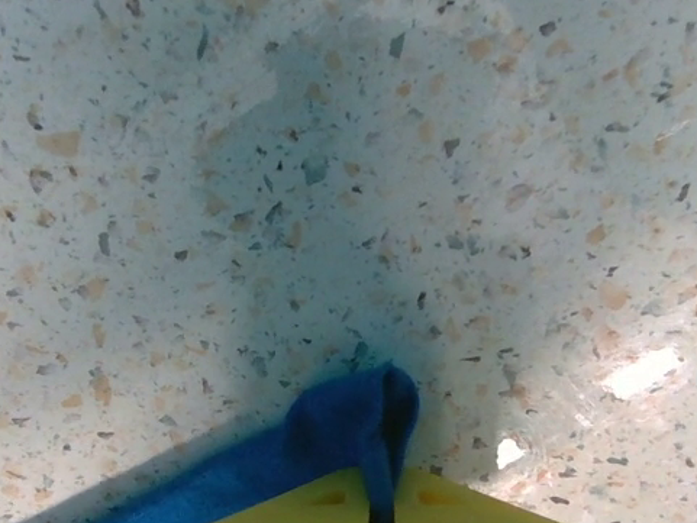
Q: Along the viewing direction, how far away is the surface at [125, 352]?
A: 3.6 inches.
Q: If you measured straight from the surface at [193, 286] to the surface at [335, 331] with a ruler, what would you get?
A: Best guess: 0.9 inches.
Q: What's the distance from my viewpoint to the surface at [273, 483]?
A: Looks like 3.7 inches.
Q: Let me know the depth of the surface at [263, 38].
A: I'd estimate 3.1 inches.
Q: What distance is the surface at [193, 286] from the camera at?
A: The surface at [193, 286] sits about 3.4 inches away.
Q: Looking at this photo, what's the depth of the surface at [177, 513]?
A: Estimated at 3.8 inches.
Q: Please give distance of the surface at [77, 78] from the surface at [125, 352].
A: About 1.6 inches apart.
